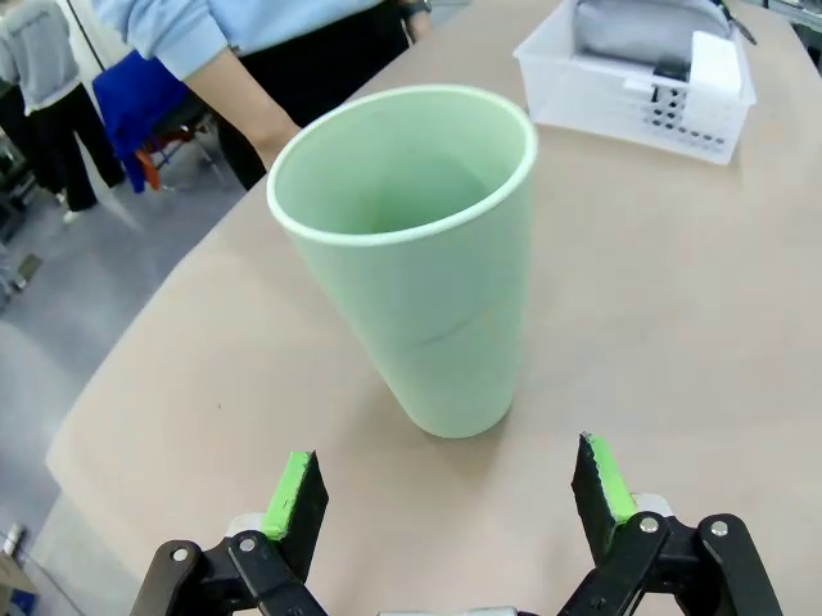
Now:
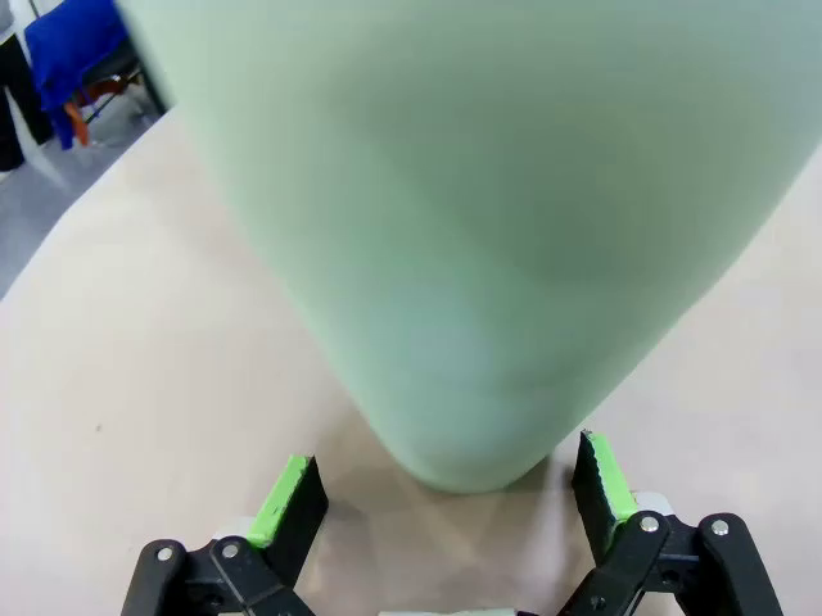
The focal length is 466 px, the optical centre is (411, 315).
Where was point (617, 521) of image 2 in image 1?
on the gripper
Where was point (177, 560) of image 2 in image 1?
on the gripper
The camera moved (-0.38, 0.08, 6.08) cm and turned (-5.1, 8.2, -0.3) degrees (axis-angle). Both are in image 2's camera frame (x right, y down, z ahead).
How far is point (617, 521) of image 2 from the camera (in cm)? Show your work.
In image 1: it moves with the camera, so can't triangulate
Estimated depth ≈ 9.5 cm
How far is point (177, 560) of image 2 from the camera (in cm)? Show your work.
In image 1: it moves with the camera, so can't triangulate
Estimated depth ≈ 8.2 cm
